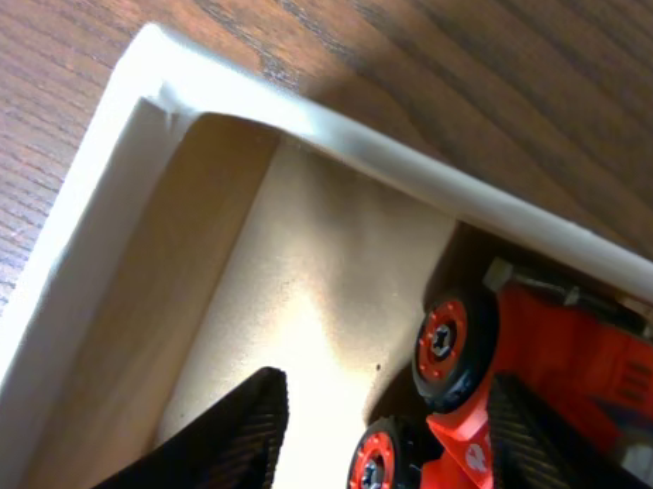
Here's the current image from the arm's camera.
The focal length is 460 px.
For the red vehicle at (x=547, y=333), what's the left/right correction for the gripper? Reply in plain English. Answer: With respect to the gripper tips, the lateral displacement of the red vehicle at (x=547, y=333) is 36 millimetres right.
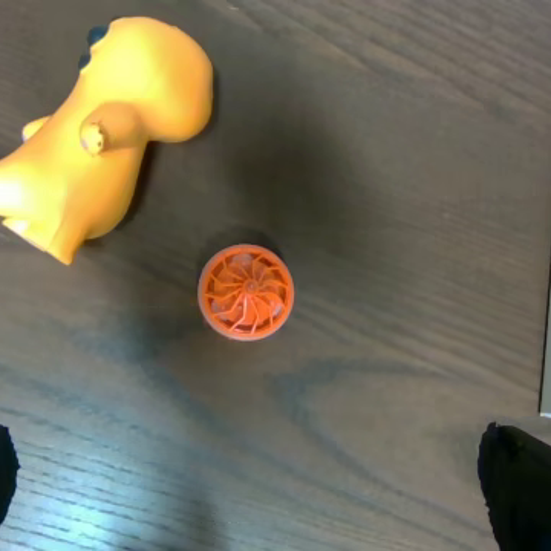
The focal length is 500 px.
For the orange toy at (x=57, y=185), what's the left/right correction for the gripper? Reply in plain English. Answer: With respect to the gripper tips, the lateral displacement of the orange toy at (x=57, y=185) is 84 millimetres left.
